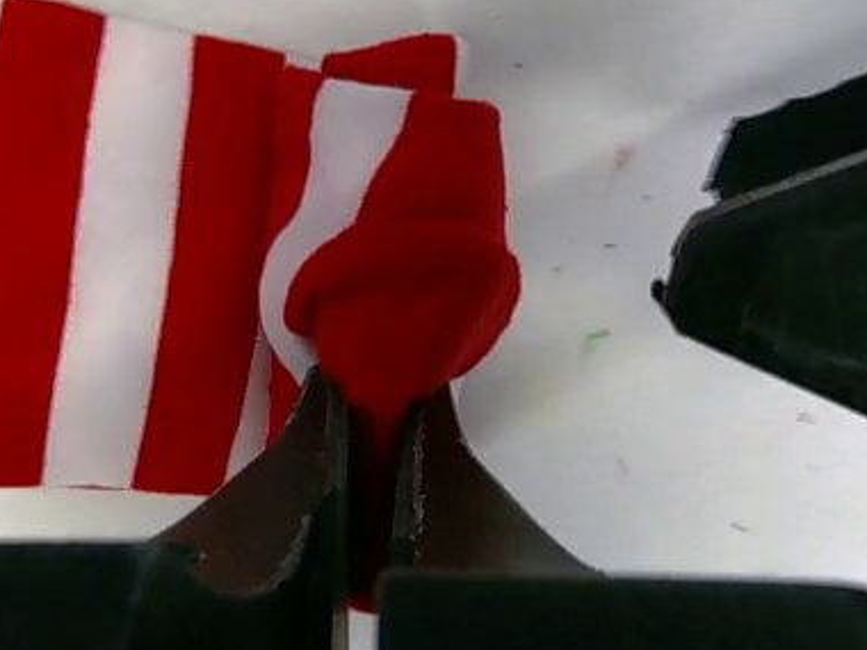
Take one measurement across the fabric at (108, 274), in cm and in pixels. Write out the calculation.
Physical span ~ 8.0 cm
Endpoints: (107, 486), (110, 19)
Span in pixels = sqrt((110 - 107)**2 + (486 - 19)**2) = 467 px
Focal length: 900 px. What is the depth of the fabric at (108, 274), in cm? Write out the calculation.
Distance = focal length * physical span / span in pixels = 900 * 8.0 / 467 = 15.4 cm
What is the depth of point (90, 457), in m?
0.154
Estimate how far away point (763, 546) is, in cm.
21.8
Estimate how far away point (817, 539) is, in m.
0.224
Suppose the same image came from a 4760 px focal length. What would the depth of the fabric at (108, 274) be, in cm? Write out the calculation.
Distance = focal length * physical span / span in pixels = 4760 * 8.0 / 467 = 81.5 cm
